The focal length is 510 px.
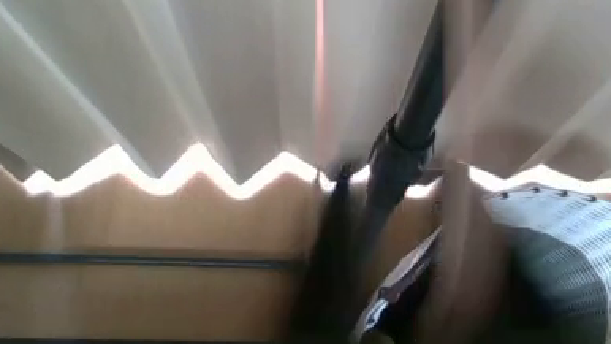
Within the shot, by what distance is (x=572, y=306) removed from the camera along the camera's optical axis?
78.0cm

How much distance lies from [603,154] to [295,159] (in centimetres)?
60.3

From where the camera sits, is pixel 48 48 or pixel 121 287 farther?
pixel 121 287

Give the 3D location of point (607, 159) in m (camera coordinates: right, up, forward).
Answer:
(0.593, 0.026, 0.961)

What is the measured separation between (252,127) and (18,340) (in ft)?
1.80

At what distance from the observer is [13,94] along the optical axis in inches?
30.61

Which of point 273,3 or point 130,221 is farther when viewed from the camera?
point 130,221

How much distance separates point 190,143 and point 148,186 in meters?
0.12

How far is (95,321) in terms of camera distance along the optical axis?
0.95m

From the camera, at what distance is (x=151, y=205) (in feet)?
3.32

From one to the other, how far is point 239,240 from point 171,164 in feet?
0.65

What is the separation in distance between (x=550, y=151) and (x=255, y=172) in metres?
0.58

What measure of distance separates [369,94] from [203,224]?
0.42 meters

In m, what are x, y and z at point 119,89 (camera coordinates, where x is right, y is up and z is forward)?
(-0.254, 0.113, 0.754)

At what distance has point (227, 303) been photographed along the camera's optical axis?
95.6cm

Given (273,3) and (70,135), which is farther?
(70,135)

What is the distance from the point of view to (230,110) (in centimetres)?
86.2

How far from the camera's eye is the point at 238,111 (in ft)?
2.85

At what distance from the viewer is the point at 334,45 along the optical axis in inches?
26.79

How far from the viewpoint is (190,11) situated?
0.63 meters

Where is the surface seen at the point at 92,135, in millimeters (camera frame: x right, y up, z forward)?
(-375, 63, 974)
